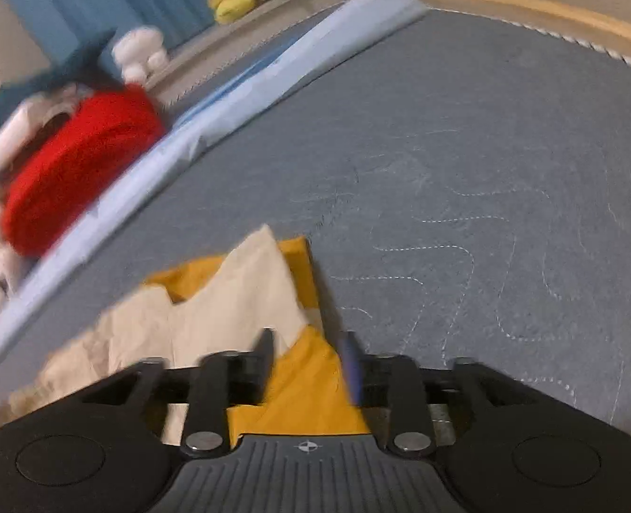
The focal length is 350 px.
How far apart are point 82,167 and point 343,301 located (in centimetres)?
82.6

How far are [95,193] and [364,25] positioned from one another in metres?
0.822

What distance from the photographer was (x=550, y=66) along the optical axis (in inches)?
15.13

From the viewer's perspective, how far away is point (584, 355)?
190 mm

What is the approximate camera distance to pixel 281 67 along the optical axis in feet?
2.368

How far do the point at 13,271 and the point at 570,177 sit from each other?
4.275 ft

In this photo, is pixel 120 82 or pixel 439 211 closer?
pixel 439 211

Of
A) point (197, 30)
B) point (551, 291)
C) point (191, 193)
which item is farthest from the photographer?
point (197, 30)

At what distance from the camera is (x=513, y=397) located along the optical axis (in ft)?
0.227

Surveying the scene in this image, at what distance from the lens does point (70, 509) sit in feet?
0.105

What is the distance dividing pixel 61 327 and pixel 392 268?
665 millimetres

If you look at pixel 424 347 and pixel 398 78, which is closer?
pixel 424 347

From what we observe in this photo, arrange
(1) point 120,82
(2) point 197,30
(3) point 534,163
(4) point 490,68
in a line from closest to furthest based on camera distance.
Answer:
(3) point 534,163, (4) point 490,68, (1) point 120,82, (2) point 197,30

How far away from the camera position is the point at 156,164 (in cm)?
72.1

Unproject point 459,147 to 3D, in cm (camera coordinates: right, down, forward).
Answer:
(16.6, -12.5, 37.2)

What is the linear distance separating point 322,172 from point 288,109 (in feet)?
0.861

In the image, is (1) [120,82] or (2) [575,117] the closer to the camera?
(2) [575,117]

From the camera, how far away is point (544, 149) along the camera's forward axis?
1.017ft

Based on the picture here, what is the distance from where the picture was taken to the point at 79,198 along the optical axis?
0.821 meters

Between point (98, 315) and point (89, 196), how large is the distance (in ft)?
1.564

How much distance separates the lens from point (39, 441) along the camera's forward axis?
4.4cm

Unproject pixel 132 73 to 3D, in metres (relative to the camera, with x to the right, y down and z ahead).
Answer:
(-0.704, -0.707, 1.107)

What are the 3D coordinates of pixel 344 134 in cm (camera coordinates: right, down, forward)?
(4.2, -17.8, 49.6)
